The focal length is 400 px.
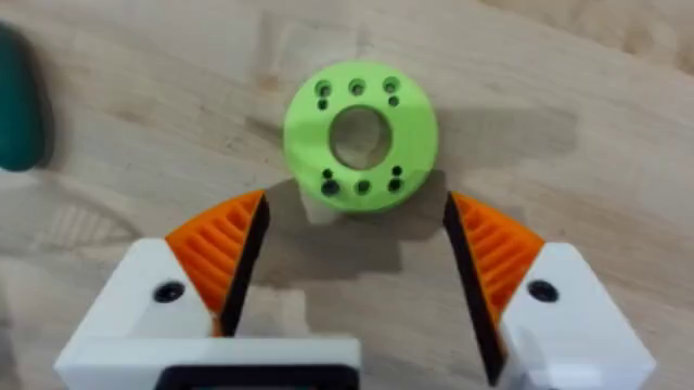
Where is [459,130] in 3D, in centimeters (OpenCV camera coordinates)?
(6.6, -3.6, 24.3)

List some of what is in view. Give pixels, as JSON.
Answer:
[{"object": "green ring", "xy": [361, 138]}]

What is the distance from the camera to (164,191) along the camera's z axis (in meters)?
0.249

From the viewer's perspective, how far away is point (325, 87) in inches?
8.95

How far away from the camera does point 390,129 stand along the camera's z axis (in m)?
0.228

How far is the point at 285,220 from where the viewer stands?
0.250 meters

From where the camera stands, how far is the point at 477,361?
259 millimetres

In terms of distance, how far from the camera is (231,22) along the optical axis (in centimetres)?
23.8

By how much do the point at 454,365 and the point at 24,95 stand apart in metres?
0.309

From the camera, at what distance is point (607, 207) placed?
248mm

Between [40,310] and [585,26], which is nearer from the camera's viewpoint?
[585,26]

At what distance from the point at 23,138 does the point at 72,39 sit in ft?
0.215

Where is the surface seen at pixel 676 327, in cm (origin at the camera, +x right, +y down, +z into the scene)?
(20.9, 8.9, 25.5)

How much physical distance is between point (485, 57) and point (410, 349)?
0.190m

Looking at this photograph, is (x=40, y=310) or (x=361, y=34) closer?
(x=361, y=34)

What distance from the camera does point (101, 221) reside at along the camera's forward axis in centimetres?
25.2
